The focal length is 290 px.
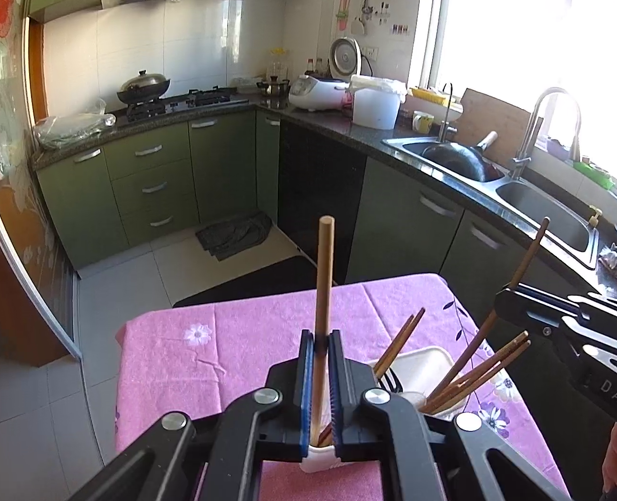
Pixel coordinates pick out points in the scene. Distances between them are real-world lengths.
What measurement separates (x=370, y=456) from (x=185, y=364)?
38.1 cm

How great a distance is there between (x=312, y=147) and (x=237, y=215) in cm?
88.4

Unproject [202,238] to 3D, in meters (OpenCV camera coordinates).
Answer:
(-0.670, -0.079, 1.777)

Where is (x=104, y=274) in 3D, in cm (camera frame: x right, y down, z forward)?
(-124.6, 12.3, 147.1)

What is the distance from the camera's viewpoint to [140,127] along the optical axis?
1.210 m

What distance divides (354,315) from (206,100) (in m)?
1.588

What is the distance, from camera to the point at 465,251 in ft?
2.495

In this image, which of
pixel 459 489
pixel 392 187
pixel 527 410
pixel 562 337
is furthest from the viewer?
pixel 392 187

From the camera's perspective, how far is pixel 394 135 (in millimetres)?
1103

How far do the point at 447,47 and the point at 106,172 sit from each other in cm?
188.8

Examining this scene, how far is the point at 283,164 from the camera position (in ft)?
4.855

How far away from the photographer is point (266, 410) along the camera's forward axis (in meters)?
0.072

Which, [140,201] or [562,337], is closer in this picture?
[562,337]

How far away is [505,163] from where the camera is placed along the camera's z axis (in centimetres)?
94.6

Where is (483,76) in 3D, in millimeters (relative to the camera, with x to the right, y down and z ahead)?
(840, -873, 1060)

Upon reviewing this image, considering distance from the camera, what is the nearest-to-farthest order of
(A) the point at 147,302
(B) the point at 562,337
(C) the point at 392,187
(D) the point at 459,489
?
(D) the point at 459,489 < (B) the point at 562,337 < (C) the point at 392,187 < (A) the point at 147,302

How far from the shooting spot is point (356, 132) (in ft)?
3.505

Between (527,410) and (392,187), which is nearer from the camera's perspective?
(527,410)

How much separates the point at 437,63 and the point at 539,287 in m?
1.292

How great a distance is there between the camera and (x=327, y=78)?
4.422 ft

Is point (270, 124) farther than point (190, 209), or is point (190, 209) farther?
point (190, 209)

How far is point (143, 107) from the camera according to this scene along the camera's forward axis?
1.359 m

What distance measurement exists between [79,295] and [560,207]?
236.3cm
